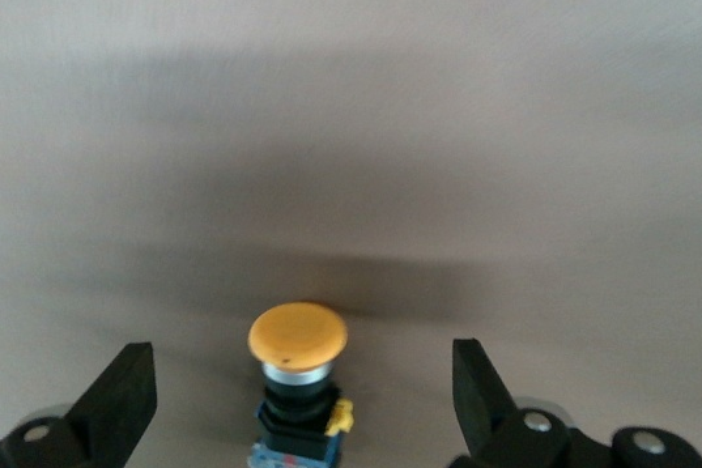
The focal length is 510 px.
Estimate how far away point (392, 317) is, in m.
0.217
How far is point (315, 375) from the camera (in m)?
0.198
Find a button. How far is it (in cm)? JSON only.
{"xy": [297, 336], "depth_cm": 20.5}
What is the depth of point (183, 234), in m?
0.232
